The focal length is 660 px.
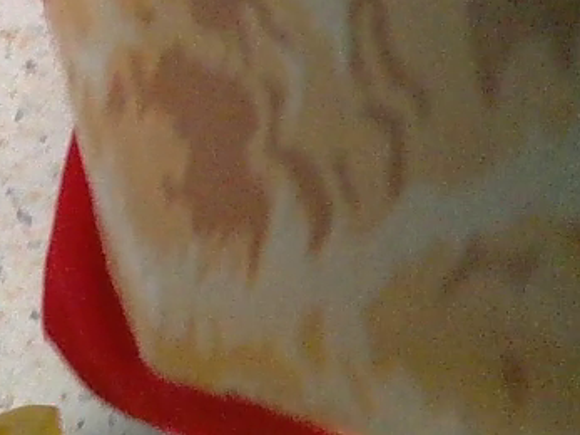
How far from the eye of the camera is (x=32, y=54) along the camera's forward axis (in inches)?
4.82

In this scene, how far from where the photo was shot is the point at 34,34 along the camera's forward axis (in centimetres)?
12.1

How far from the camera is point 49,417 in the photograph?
8.5 centimetres

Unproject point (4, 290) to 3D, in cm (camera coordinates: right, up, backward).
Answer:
(-6.2, -1.6, -13.5)

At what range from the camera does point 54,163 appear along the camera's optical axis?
0.417 ft

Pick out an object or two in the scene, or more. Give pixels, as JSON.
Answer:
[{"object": "red teddy-bear shirt", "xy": [84, 288]}]

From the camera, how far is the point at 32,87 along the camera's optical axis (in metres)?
0.124

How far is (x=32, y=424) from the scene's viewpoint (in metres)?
0.081

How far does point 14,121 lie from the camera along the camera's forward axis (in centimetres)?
12.6

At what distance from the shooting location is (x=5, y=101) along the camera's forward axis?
0.411 ft
